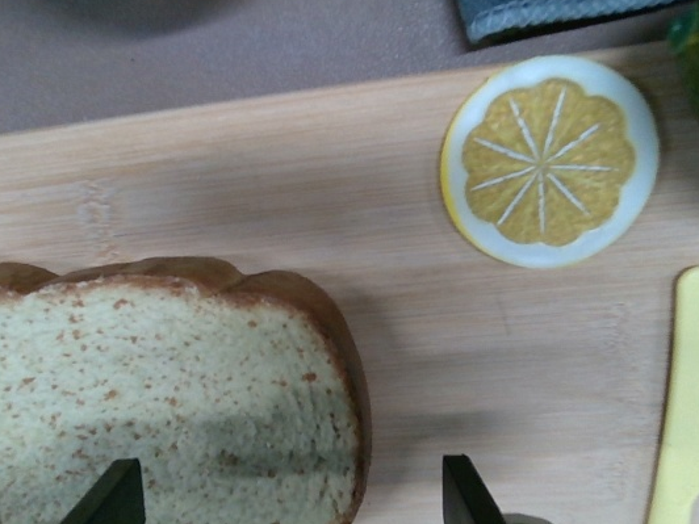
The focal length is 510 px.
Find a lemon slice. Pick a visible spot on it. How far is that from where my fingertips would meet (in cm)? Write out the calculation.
Where the fingertips would meet: pixel (293, 464), depth ≈ 16.4 cm
Lemon slice: pixel (551, 151), depth ≈ 14.0 cm
Forward = object depth − fingertip depth = 14.0 − 16.4 = -2.4 cm
Right of the fingertips ≈ 7.3 cm
Down from the fingertips ≈ -9.5 cm
Straight-line distance = √(forward² + right² + down²) = √((-2.4)² + 7.3² + (-9.5)²) = 12.2 cm
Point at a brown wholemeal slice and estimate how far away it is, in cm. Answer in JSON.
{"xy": [202, 369], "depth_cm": 15.7}
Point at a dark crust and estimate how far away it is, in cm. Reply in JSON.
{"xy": [212, 276], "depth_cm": 15.4}
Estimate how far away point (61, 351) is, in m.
0.160
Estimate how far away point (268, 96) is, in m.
0.153
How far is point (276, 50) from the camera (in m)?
0.149
